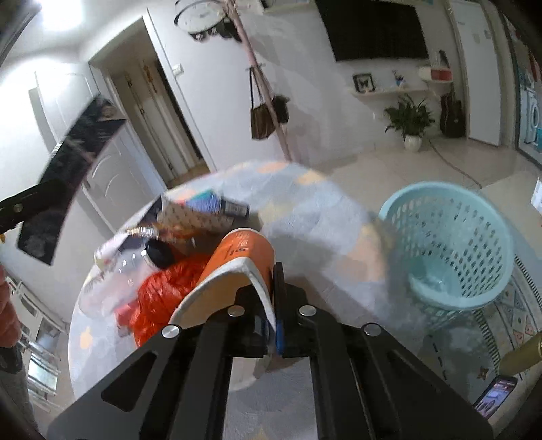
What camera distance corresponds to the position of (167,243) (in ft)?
0.689

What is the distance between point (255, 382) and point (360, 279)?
0.122m

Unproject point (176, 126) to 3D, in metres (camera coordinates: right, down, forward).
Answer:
(-1.462, -1.465, 2.786)

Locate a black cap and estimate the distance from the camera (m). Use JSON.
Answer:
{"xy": [160, 254], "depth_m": 0.205}

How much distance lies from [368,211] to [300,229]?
8.0 centimetres

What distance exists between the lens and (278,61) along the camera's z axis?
1296mm

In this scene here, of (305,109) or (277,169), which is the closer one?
(277,169)

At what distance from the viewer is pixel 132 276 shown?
0.208 m

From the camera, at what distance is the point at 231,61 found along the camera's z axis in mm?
1255

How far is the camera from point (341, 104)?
152.4 cm

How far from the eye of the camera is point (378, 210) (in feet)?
3.944

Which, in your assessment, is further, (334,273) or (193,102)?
(193,102)

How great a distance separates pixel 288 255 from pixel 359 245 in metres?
0.072

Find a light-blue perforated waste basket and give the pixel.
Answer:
[454, 243]

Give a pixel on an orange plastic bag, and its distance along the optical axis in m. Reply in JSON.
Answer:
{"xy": [162, 301], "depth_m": 0.166}

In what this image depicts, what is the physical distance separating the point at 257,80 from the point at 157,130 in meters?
2.232

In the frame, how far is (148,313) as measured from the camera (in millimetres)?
161

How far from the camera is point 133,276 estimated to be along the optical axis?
20.7cm

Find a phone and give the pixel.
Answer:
(496, 396)

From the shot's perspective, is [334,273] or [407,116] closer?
[334,273]

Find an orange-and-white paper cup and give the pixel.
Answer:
[244, 261]

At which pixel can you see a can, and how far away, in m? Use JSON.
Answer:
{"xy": [233, 208], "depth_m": 0.245}

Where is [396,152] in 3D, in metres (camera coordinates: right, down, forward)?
(1.179, -0.638, 1.622)
